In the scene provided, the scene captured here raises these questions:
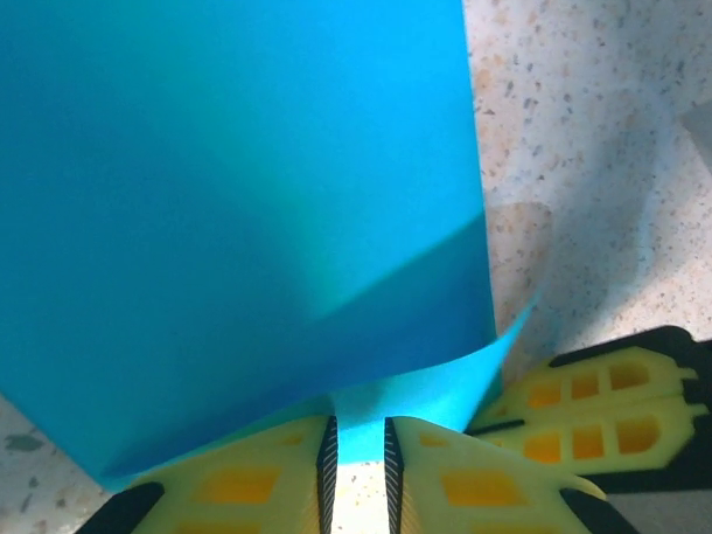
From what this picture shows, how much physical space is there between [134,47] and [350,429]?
90 millimetres

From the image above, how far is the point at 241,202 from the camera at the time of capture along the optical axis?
0.251 ft

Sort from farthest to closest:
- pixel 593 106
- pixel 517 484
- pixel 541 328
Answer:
pixel 541 328, pixel 593 106, pixel 517 484

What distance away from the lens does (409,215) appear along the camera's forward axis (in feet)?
0.320

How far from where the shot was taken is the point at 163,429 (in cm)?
8.2

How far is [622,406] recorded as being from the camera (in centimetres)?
11.6

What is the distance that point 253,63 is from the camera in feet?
0.228

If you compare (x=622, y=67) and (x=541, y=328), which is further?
(x=541, y=328)

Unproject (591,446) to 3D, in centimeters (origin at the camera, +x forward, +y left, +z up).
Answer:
(11.3, -5.9, -4.5)

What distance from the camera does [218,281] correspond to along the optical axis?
0.079m

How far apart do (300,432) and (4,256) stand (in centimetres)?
5.2

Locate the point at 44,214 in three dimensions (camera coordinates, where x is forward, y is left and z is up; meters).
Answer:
(0.061, 0.043, 0.007)

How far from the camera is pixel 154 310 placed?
74mm

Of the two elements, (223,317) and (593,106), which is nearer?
(223,317)

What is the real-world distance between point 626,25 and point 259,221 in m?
0.110

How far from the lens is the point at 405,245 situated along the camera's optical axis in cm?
10.0

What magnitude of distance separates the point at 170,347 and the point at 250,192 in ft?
0.098

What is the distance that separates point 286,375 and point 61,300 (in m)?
0.043

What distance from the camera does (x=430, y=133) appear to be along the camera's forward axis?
0.305 feet

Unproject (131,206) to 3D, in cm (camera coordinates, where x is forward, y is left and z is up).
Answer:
(6.7, 3.4, 0.9)

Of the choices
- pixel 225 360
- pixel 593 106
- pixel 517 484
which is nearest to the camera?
pixel 517 484

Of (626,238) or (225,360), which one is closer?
(225,360)

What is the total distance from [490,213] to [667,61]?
79 mm
